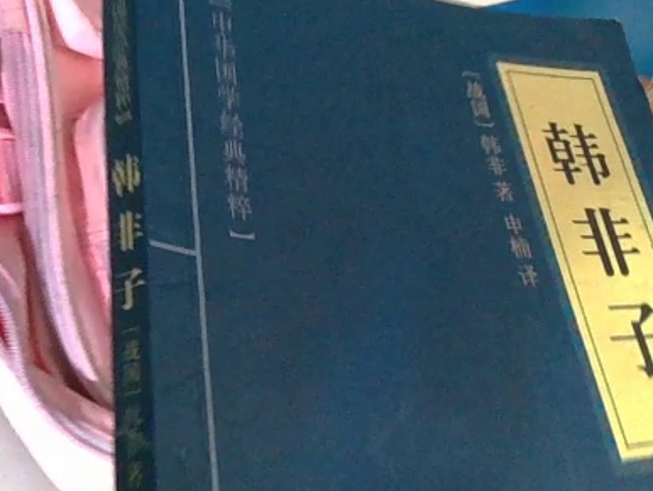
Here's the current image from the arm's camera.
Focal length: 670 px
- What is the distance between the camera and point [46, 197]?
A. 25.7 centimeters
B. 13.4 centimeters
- A
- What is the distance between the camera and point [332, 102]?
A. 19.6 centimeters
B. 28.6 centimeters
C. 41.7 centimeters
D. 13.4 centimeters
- D
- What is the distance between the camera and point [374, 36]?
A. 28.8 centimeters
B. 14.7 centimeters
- B
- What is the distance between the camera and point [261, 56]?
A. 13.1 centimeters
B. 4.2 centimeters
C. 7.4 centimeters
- A
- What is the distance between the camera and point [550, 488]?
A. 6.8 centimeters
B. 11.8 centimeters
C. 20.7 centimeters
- B
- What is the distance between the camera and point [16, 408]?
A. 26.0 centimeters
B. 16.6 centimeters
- A
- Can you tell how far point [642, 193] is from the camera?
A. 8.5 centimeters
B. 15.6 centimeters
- B
